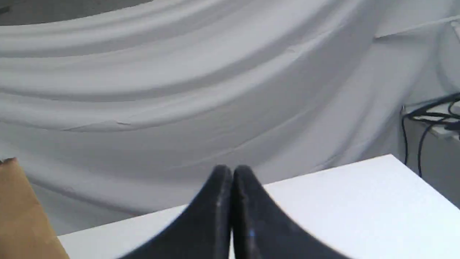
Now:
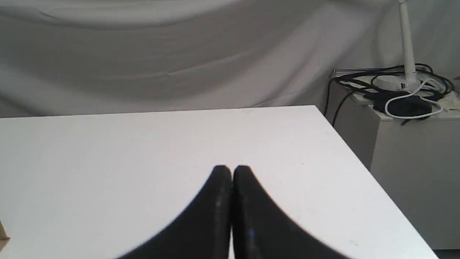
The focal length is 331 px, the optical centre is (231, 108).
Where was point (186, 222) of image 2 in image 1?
on the gripper
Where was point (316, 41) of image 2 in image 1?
[374, 83]
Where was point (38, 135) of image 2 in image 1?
[130, 237]
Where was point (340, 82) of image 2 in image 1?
[414, 117]
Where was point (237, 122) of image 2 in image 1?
[312, 189]
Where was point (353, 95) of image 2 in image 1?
[432, 128]
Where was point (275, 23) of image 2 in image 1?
[327, 77]
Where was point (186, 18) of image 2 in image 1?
[240, 94]
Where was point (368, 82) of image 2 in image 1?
[446, 111]
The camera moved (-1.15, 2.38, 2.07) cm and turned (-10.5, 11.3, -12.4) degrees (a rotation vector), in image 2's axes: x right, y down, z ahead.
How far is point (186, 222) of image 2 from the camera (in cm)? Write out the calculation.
Match in image 1: it moves with the camera, so can't triangulate
Estimated depth ≈ 7.7 cm
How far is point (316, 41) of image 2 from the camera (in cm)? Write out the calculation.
Match in image 1: (374, 83)
Lens distortion: small
Corrected for the turn = (374, 83) rotated by (10.5, -11.3, 12.4) degrees = (313, 48)
Shift in y = 48 - 41 = 7 px, too small to triangulate
Estimated depth ≈ 136.4 cm
